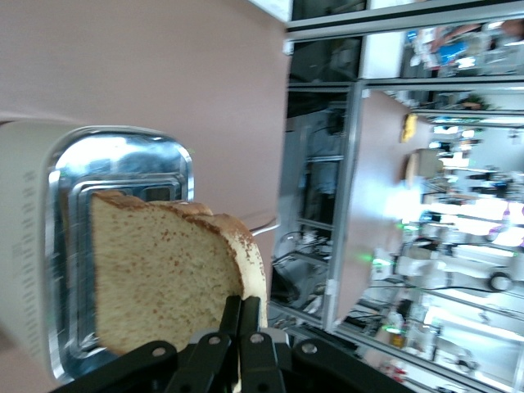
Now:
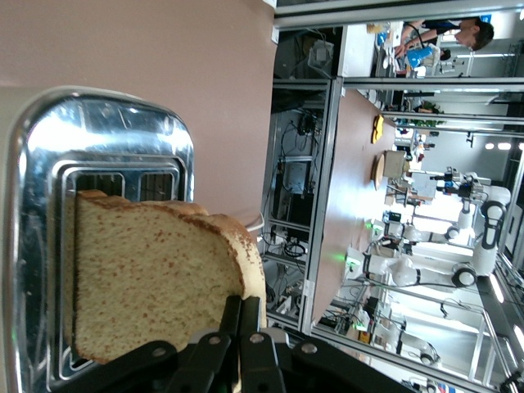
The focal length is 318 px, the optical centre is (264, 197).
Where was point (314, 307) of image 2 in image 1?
[339, 306]
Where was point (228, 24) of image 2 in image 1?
[239, 43]
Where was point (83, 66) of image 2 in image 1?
[108, 94]
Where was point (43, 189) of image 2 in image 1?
[67, 203]
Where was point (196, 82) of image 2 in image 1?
[210, 98]
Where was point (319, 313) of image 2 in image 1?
[344, 313]
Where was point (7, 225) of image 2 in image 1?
[43, 230]
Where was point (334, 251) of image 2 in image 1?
[360, 252]
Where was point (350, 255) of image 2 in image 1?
[379, 256]
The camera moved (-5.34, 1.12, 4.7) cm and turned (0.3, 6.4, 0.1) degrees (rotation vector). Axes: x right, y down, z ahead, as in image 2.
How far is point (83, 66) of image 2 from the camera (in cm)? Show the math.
Match in image 1: (108, 94)
Lens distortion: small
Without the rotation = (108, 94) rotated by (-0.3, -6.4, -0.1) degrees = (61, 90)
Shift in y = 90 - 66 = 24 px
Pixels from centre = 90 - 197 = -107 px
Depth = (focal length * move down - pixels from centre * move ahead) / shift = (318 * 1.12 - (-107) * 4.7) / 24 = (356.16 - (-502.9)) / 24 = 859.06 / 24 = 35.8 cm
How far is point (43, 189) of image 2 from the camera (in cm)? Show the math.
Match in image 1: (67, 203)
Lens distortion: small
Without the rotation = (67, 203) rotated by (-0.3, -6.4, -0.1) degrees = (14, 206)
Shift in x = 14 - 43 = -29 px
Pixels from centre = 14 - 264 = -250 px
Depth = (focal length * move right - pixels from centre * move ahead) / shift = (318 * (-5.34) - (-250) * 4.7) / (-29) = (-1698.12 - (-1175)) / (-29) = -523.12 / (-29) = 18.0 cm
